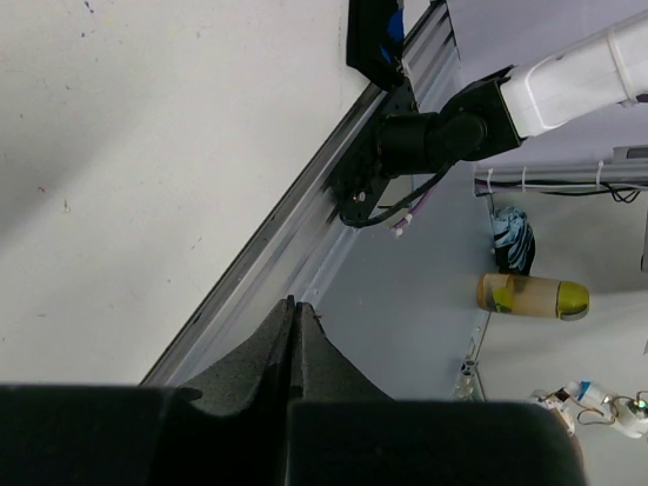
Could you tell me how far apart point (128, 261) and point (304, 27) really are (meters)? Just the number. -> 0.256
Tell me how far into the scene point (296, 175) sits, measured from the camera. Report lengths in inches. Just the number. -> 15.9
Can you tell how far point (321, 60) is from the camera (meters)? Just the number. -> 0.425
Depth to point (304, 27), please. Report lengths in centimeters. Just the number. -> 40.2
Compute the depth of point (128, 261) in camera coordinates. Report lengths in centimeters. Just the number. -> 27.3
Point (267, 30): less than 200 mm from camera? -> no
